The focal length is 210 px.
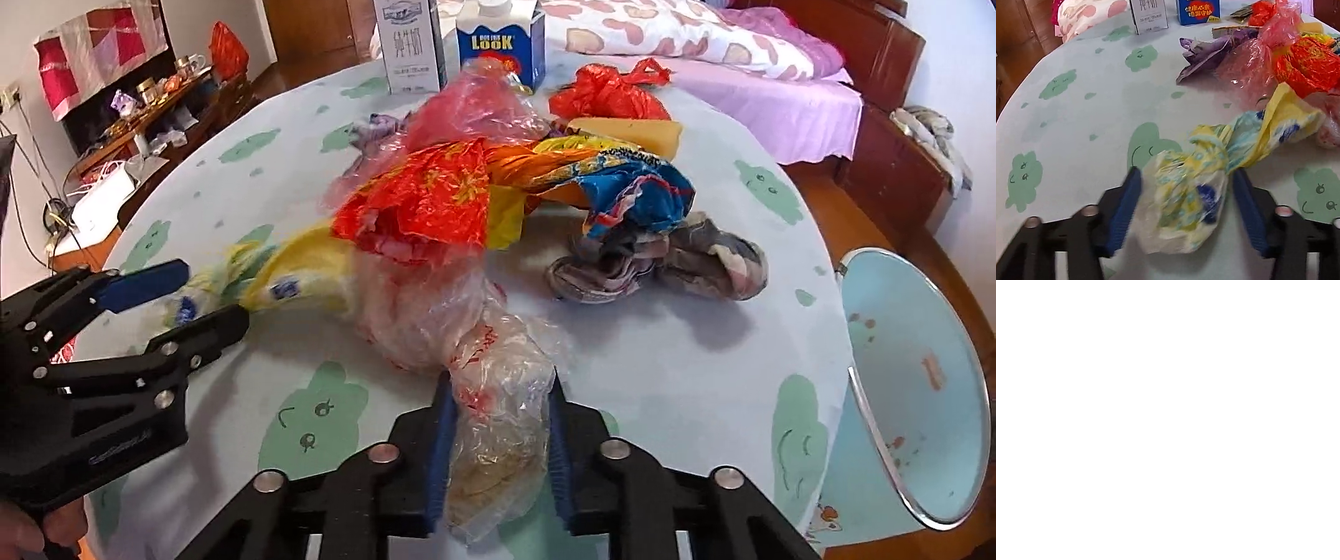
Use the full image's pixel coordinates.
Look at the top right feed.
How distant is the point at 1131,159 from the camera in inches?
6.34

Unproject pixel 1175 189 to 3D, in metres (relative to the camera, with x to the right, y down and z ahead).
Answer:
(0.003, 0.025, 0.102)

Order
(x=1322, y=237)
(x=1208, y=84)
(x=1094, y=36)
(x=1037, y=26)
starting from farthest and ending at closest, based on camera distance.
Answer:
(x=1037, y=26) → (x=1094, y=36) → (x=1208, y=84) → (x=1322, y=237)

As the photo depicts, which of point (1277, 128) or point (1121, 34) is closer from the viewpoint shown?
point (1277, 128)

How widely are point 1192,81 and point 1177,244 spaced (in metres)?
0.165

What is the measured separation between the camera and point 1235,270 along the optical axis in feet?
0.317

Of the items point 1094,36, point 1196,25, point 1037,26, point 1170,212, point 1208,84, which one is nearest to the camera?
point 1170,212

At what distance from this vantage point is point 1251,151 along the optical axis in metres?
0.111

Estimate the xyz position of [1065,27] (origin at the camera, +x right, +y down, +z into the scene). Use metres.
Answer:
(-0.543, -0.552, 0.855)

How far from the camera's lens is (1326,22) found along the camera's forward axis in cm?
124.0

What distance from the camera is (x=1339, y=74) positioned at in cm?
9.8

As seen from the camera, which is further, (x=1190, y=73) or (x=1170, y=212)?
(x=1190, y=73)

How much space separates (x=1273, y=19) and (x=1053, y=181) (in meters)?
0.232

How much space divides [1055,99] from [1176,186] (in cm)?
20.6

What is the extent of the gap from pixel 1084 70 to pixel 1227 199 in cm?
24.4

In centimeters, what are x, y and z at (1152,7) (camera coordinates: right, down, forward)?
(-2.9, -21.1, 28.5)

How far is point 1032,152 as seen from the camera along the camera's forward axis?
178 millimetres

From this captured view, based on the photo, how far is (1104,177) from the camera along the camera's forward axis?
15.3 centimetres

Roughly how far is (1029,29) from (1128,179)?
12.249 feet

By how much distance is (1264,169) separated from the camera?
0.133m

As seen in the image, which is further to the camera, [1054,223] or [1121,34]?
[1121,34]

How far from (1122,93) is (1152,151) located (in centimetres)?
8.5

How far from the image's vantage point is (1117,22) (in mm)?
369
